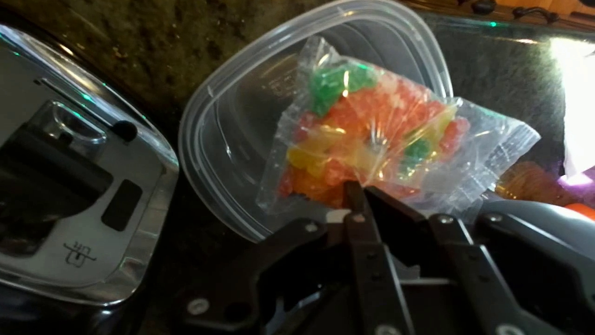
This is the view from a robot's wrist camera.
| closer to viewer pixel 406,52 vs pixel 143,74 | Pixel 406,52. |
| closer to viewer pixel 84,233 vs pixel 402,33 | Pixel 84,233. |
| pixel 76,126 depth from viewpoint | 18.9 centimetres. |
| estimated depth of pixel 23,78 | 17.4 centimetres. |
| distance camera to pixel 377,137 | 16.5 centimetres. |
